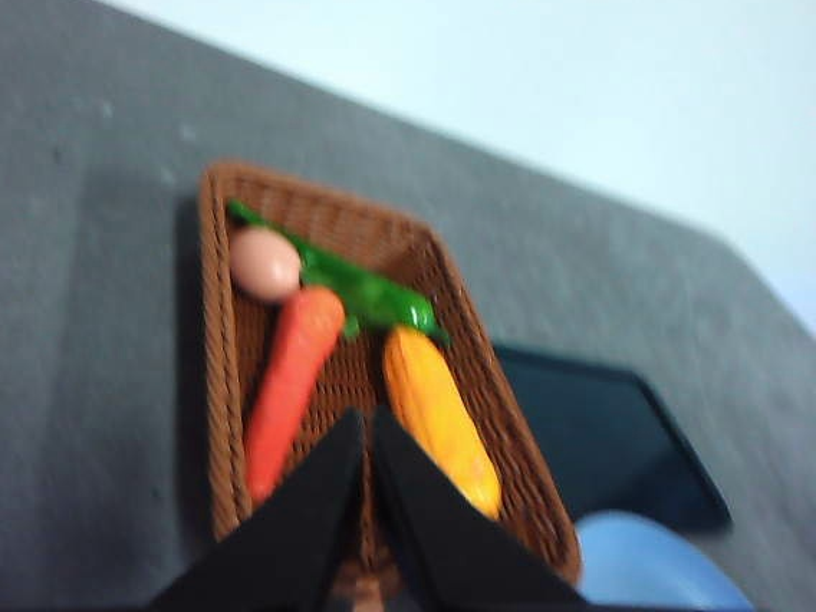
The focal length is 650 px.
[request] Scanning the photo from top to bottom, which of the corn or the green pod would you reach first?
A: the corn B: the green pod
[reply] B
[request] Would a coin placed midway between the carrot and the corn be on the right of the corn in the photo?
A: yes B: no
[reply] B
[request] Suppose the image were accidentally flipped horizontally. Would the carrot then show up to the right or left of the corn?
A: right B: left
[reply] A
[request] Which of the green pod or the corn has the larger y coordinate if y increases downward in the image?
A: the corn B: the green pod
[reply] A
